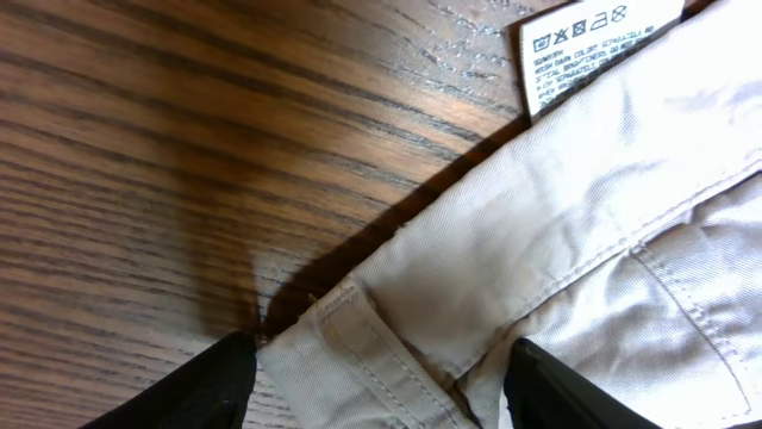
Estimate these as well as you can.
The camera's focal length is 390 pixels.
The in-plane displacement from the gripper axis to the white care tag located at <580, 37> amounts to 4.1 centimetres right and 7.0 centimetres up.
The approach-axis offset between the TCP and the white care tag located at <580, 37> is 1.6 centimetres.
